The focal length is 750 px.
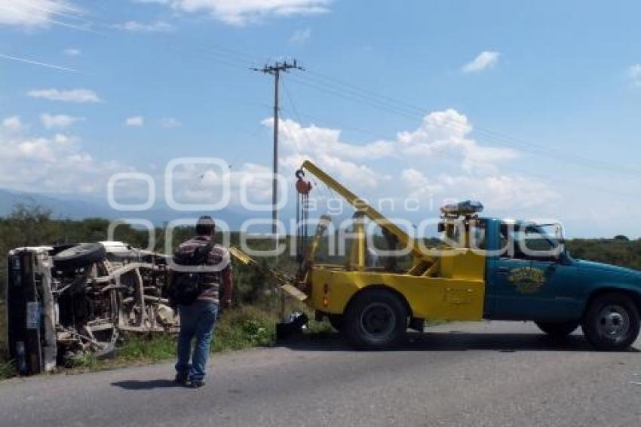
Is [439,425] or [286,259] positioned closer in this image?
[439,425]

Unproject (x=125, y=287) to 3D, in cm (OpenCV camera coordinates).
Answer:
(-282, 108, 1085)

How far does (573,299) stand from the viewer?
11.5 metres

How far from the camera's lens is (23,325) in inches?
350

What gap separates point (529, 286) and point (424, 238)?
1.84 metres

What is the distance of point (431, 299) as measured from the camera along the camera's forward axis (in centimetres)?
1129

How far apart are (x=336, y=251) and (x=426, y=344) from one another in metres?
2.03

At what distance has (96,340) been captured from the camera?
32.4ft

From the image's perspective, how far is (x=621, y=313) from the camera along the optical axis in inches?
460

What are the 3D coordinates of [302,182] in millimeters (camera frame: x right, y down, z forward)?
(-302, -500, 12266)

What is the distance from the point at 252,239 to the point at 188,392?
14245 mm

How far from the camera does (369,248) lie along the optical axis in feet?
39.2

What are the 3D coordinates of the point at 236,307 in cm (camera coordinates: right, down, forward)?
(-162, 180, 1441)

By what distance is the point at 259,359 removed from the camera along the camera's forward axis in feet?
33.0

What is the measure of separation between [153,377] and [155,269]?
3586 millimetres

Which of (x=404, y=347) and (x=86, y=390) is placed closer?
(x=86, y=390)

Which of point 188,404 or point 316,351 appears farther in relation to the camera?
point 316,351

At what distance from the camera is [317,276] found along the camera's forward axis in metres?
11.5

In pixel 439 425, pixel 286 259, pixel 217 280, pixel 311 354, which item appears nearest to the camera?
pixel 439 425

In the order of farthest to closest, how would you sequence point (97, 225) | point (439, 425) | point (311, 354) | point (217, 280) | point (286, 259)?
point (97, 225)
point (286, 259)
point (311, 354)
point (217, 280)
point (439, 425)

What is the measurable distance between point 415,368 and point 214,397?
2.99 meters

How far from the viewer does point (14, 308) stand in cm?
897

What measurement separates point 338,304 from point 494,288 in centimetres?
240
